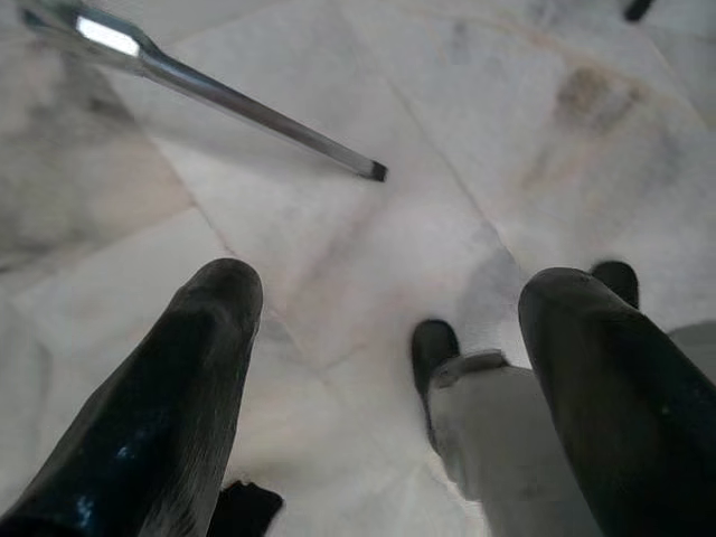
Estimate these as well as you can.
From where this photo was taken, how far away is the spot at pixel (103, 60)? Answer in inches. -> 11.8 inches
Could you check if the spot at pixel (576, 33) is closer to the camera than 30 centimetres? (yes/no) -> No
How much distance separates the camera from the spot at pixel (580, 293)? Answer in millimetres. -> 85 millimetres
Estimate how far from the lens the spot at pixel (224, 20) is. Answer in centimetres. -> 60.0 centimetres
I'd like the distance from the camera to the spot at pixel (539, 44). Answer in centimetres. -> 59.2 centimetres
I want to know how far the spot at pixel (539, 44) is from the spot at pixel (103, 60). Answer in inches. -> 20.8 inches
